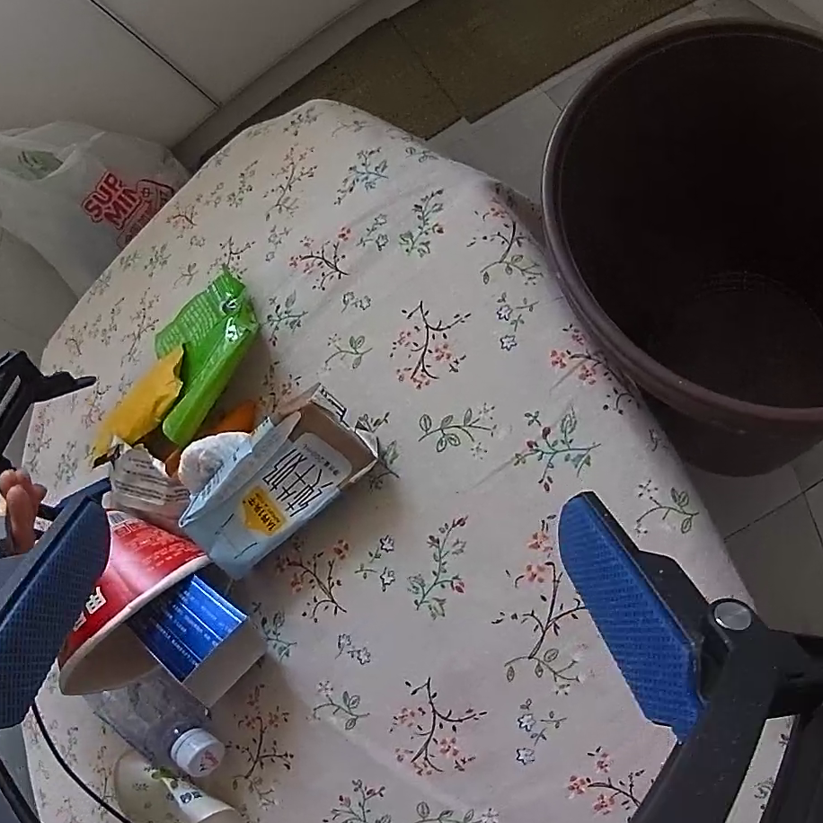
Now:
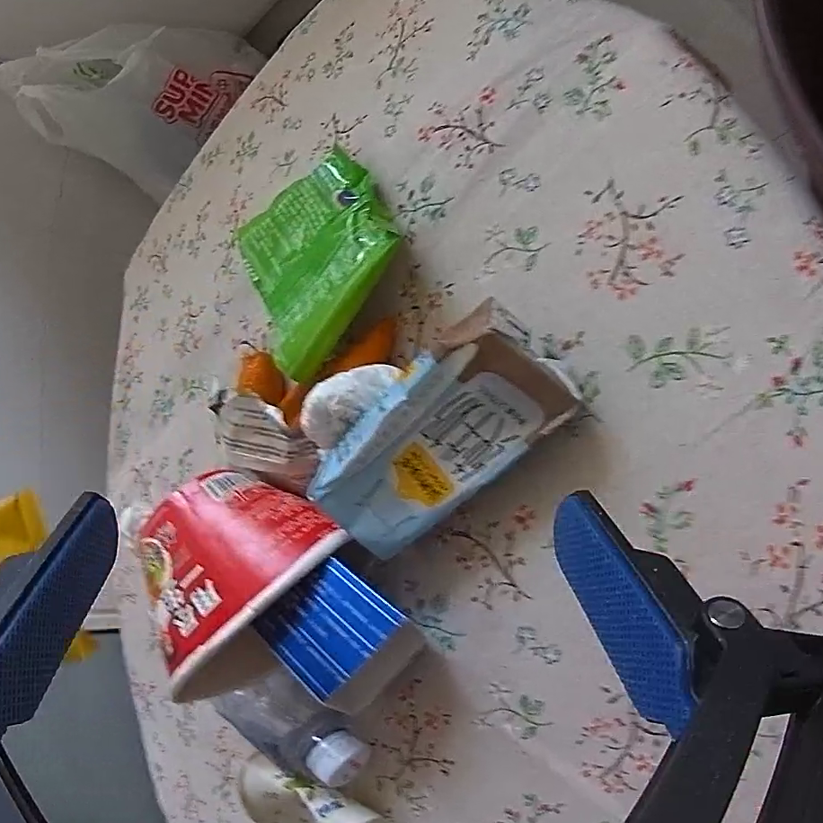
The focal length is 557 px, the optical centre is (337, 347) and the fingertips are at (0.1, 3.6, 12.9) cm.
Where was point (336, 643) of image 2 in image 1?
[194, 637]
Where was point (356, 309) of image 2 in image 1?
[221, 387]
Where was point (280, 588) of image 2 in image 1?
[152, 594]
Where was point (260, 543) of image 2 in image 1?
[139, 562]
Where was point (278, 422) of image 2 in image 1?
[161, 472]
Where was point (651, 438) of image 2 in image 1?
[435, 487]
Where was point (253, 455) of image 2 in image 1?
[139, 497]
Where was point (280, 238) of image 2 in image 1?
[182, 339]
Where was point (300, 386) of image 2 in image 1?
[180, 447]
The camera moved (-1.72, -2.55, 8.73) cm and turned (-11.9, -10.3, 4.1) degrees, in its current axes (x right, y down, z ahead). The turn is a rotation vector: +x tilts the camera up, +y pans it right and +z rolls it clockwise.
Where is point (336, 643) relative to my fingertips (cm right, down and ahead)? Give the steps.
In image 1: (194, 637)
Lens distortion: too large to triangulate
Depth by eye ≈ 21.7 cm
Right of the camera ≈ -0.1 cm
Down from the camera ≈ 12.9 cm
Offset = (right, down, depth) - fingertips = (-0.1, 12.9, 21.7) - (0.1, 3.6, 12.9) = (-0.2, 9.3, 8.8) cm
Between the fingers? no
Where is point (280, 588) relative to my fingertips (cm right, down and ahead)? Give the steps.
In image 1: (152, 594)
Lens distortion: too large to triangulate
Depth by eye ≈ 23.6 cm
Right of the camera ≈ -2.6 cm
Down from the camera ≈ 11.0 cm
Offset = (right, down, depth) - fingertips = (-2.6, 11.0, 23.6) - (0.1, 3.6, 12.9) = (-2.7, 7.4, 10.7) cm
Between the fingers? no
